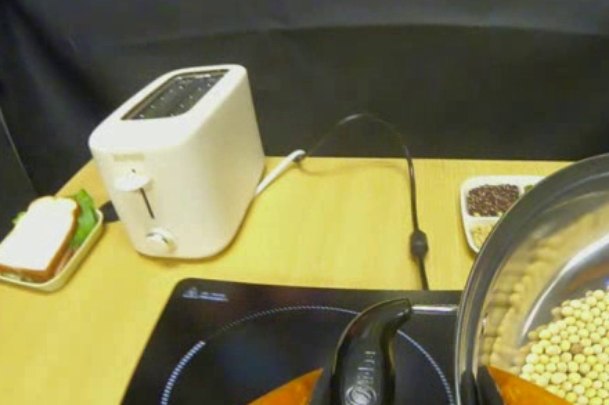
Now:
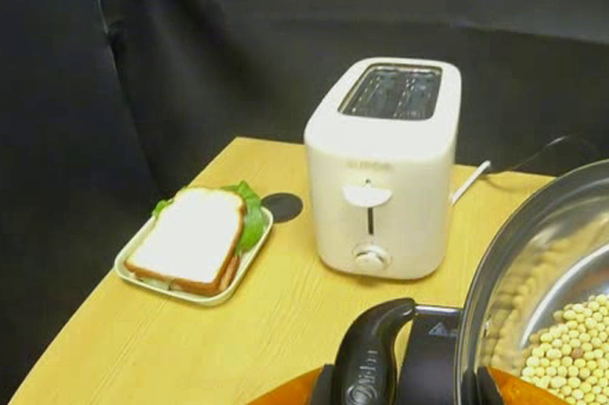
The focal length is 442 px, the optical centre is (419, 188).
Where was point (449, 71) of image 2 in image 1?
[234, 71]
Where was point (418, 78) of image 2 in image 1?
[210, 81]
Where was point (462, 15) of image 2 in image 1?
[273, 19]
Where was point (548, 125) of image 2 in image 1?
[368, 110]
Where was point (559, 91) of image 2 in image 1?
[372, 77]
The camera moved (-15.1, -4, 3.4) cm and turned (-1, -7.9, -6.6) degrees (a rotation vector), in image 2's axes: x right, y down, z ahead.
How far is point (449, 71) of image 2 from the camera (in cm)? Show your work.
In image 1: (234, 71)
Lens distortion: too large to triangulate
Depth ≈ 42.9 cm
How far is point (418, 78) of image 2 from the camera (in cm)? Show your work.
In image 1: (210, 81)
Lens distortion: too large to triangulate
Depth ≈ 40.6 cm
